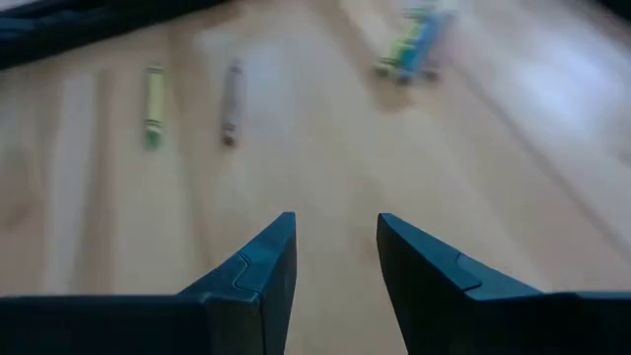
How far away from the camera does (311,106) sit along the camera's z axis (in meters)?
0.235

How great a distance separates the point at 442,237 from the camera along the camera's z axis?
177 millimetres

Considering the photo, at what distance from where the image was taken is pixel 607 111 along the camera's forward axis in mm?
207

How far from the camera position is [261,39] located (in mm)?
282

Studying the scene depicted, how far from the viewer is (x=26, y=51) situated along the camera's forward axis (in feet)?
0.987

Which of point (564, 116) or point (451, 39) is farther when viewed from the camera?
point (451, 39)

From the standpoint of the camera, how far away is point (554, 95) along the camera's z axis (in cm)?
21.8

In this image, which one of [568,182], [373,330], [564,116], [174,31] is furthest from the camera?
[174,31]

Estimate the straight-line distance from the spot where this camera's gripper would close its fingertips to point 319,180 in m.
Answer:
0.095

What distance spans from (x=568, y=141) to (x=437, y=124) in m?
0.080

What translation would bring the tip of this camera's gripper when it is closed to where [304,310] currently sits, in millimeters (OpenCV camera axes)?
(-16, 50, 56)

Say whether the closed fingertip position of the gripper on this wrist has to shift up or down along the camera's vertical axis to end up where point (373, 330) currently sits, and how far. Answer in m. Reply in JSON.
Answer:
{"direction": "down", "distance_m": 0.057}

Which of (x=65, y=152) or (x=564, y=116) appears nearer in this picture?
(x=564, y=116)

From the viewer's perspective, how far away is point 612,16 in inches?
9.89

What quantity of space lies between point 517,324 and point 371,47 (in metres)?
0.250

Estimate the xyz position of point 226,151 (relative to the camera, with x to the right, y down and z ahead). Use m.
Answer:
(-0.061, -0.018, 0.222)

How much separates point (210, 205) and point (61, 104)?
17.8 centimetres

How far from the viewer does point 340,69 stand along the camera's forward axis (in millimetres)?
252

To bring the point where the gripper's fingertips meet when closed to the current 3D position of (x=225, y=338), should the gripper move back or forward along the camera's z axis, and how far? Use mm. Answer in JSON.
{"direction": "back", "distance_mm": 71}

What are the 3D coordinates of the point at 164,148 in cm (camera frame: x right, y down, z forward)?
(-10.7, -2.1, 22.9)

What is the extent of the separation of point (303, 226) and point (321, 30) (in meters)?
0.183

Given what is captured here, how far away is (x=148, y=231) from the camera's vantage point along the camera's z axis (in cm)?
19.7

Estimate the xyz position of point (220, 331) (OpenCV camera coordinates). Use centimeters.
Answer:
(-1.1, 1.8, 3.6)

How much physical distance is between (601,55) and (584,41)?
17 millimetres

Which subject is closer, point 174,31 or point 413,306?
point 413,306

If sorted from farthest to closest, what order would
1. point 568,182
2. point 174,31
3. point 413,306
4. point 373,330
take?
point 174,31, point 568,182, point 373,330, point 413,306

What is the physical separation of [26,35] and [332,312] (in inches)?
14.45
